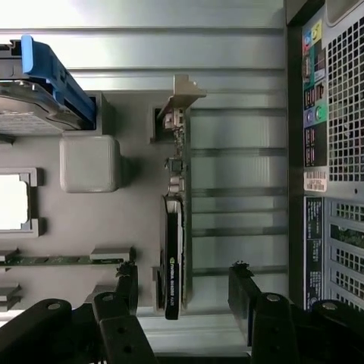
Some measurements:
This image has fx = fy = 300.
Question: Depth to the spot at 294,163, please. Answer in centimetres. Round it.
Answer: 29

Question: If I'm looking through this camera, how far away is the RAM stick located at 49,260? Answer in centimetres. Round it.
Answer: 27

Question: Give the depth of the spot at 114,32 relative to the camera. Answer in centimetres. Round it.
Answer: 29

Question: Which sits in front relative to the camera, the gpu located at 174,257 or the spot at 132,334?
Answer: spot at 132,334

Question: Please compute the straight-line distance between the gpu located at 174,257 and the CPU located at 3,201. Answer in centimetres. Round it.
Answer: 17

Question: How far is it from the hard drive located at 0,84 over to the pale metal bracket located at 179,99? Answer in centimetres. Round it.
Answer: 10

Question: From the camera's point of view, how much farther is the CPU located at 3,201 than the spot at 49,323? Answer in centimetres. Round it.
Answer: 17

Question: Along the viewing direction, how far away is the pale metal bracket located at 179,99? Answer in centimetres. Round it.
Answer: 18

